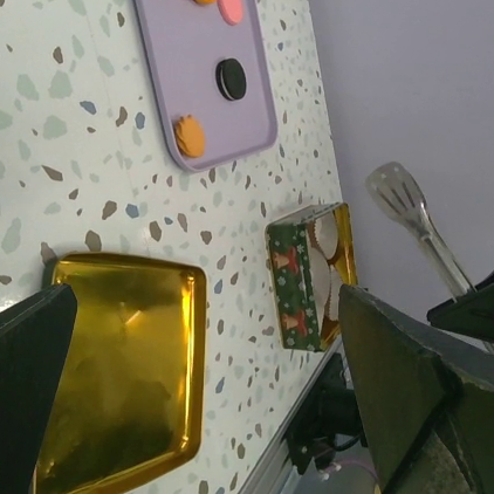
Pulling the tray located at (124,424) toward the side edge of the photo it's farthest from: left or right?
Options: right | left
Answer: right
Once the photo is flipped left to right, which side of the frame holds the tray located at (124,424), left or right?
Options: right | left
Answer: right
